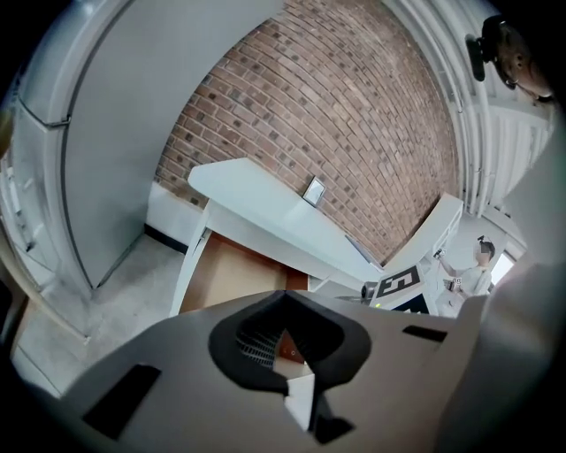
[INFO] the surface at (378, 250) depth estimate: 125.1 cm
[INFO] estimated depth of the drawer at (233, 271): 34.9 cm
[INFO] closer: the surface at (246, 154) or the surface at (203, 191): the surface at (203, 191)
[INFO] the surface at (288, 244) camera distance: 25.3 cm
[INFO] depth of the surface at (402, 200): 96.8 cm
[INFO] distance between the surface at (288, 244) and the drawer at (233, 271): 19.9 cm
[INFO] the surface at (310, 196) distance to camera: 75.7 cm
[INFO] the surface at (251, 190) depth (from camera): 21.2 cm
